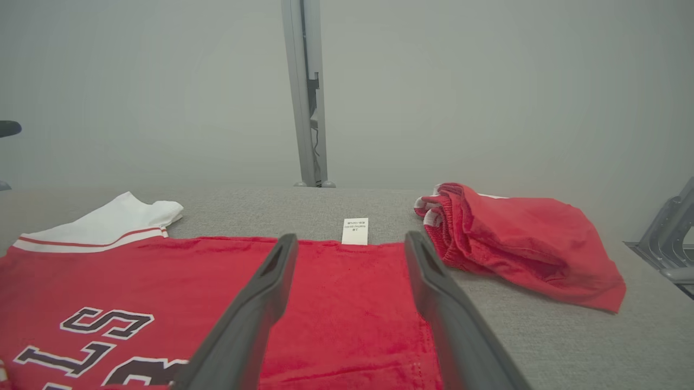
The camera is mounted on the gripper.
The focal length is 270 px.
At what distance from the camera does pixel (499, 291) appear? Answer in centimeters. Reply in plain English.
Pixel (499, 291) is at a depth of 22.7cm.
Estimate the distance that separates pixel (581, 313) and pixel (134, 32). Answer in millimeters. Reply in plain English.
In the real scene, pixel (581, 313) and pixel (134, 32) are separated by 849mm, point to point.
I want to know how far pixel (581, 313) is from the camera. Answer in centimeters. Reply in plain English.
Pixel (581, 313) sits 21.0cm from the camera.
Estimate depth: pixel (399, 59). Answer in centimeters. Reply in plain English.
The depth of pixel (399, 59) is 54.7cm.
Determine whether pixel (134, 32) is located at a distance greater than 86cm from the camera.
no
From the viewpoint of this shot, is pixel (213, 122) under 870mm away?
yes
